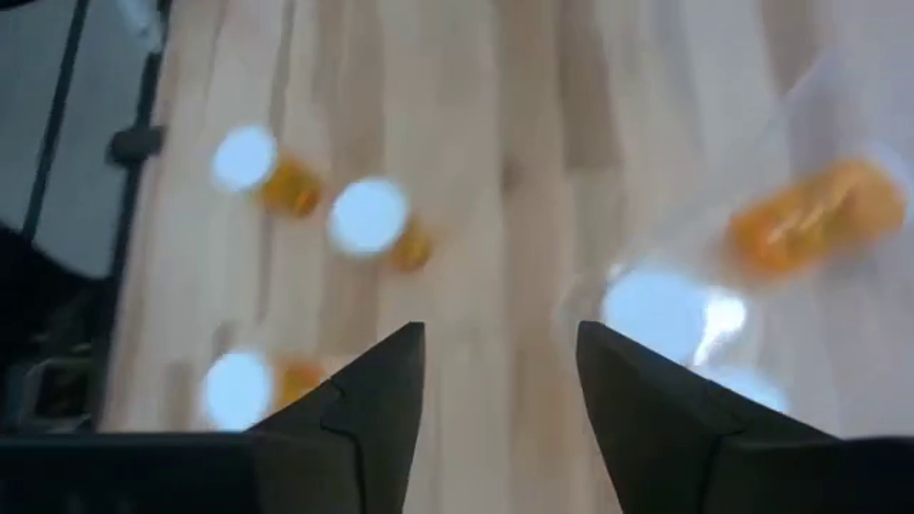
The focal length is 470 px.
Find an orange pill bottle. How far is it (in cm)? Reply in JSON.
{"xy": [836, 212], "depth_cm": 23.5}
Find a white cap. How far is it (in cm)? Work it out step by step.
Location: (369, 213)
Edges: (369, 179), (369, 254)
Apparent size = 254 - 179 = 75 px
Physical size ~ 4.5 cm
Depth = focal length * physical size / apparent size = 470 * 4.5 / 75 = 28.2 cm
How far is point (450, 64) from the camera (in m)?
0.35
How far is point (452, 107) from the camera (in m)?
0.34
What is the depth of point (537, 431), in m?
0.28
